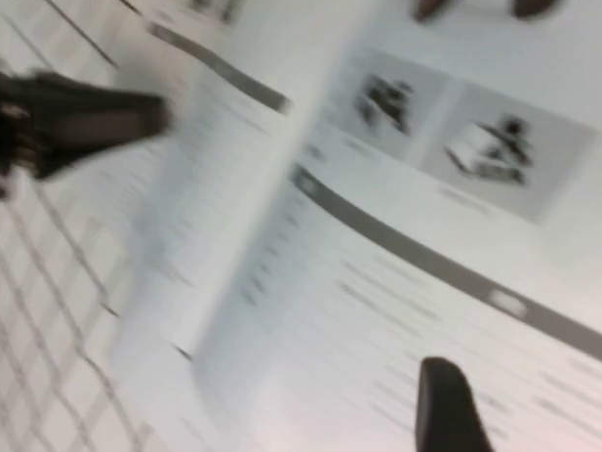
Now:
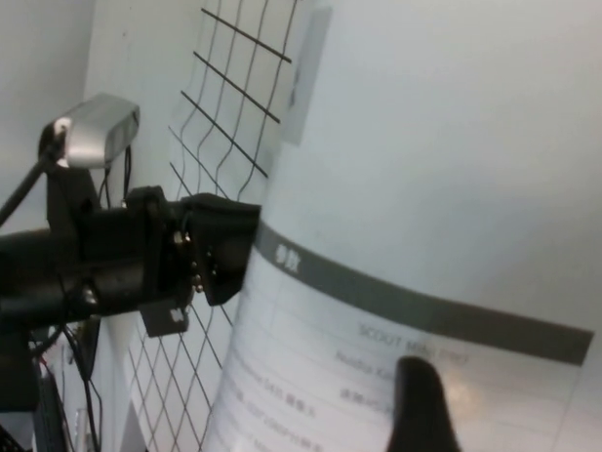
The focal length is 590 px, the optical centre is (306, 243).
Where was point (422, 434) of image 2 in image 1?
on the gripper
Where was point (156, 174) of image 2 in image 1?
out of view
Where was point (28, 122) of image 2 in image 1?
out of view
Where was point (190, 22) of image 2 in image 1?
out of view
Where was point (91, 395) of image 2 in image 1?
out of view
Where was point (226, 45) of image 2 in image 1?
out of view
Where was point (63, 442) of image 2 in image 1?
out of view
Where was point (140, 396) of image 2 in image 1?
out of view
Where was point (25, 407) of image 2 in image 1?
out of view
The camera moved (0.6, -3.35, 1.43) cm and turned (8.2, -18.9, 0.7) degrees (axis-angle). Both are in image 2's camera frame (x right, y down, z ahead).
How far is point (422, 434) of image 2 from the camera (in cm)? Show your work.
Same point in image 1: it moves with the camera, so can't triangulate
Depth by eye ≈ 8.8 cm
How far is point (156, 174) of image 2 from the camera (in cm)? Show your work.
Same point in image 1: out of view, so can't triangulate
Depth by eye ≈ 66.8 cm
